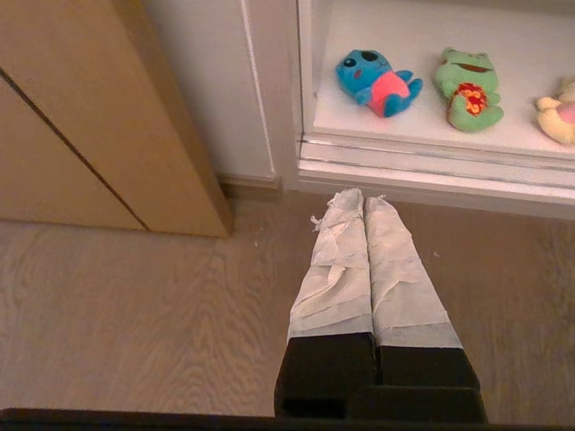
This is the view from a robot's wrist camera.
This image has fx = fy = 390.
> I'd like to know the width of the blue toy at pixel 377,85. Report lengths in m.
0.107
